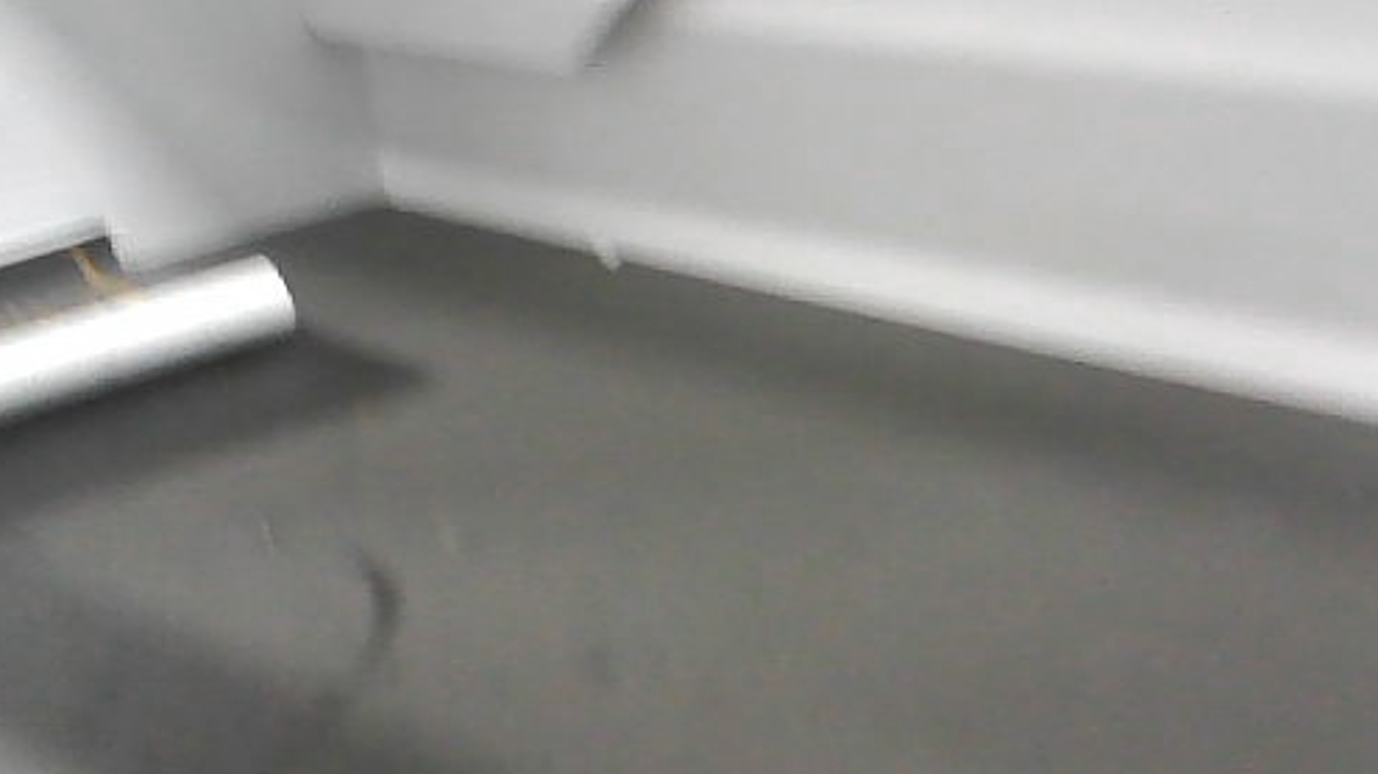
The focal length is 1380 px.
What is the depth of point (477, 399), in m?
0.76
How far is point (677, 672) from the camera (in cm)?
52.7
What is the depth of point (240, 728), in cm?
49.7
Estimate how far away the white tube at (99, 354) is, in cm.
75.0
